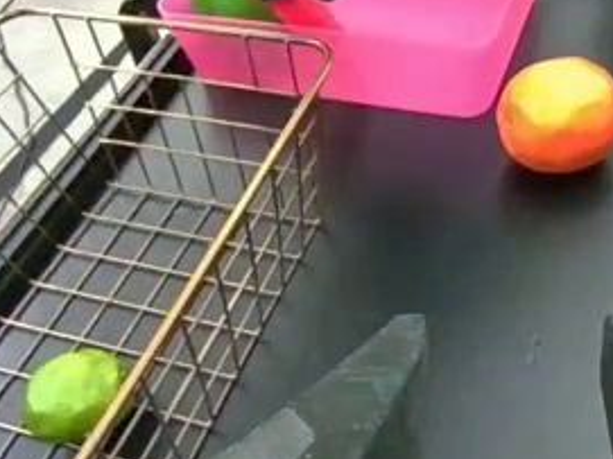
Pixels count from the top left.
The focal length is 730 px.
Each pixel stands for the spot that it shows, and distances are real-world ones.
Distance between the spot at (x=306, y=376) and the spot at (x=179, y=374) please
71 mm
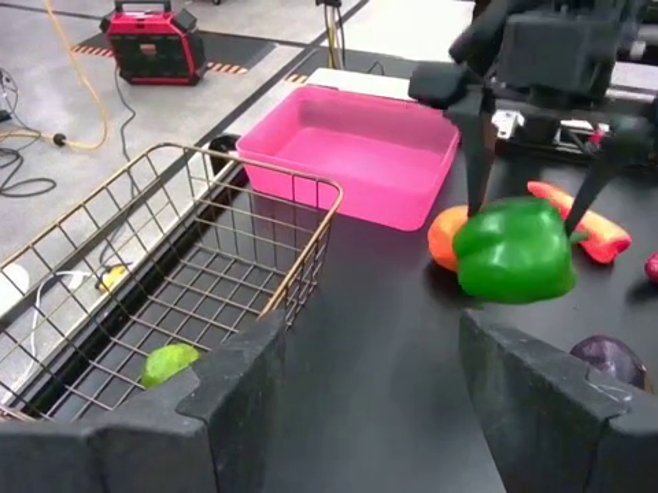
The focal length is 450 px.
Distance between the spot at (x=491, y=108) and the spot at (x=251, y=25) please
3691 mm
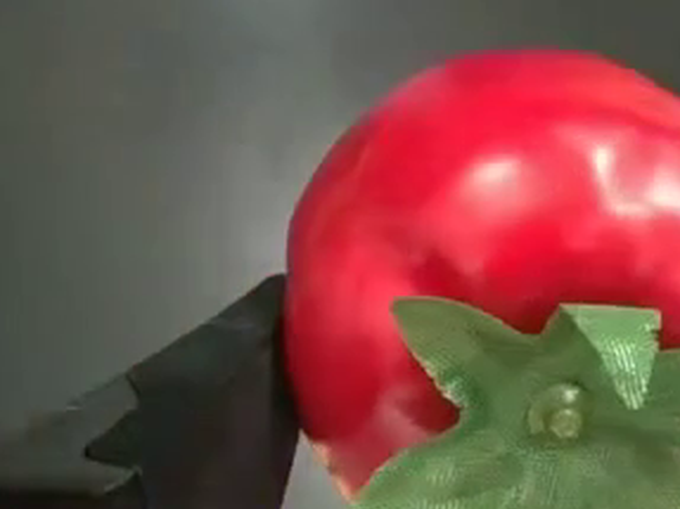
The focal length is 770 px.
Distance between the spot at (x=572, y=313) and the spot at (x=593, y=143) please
19 mm
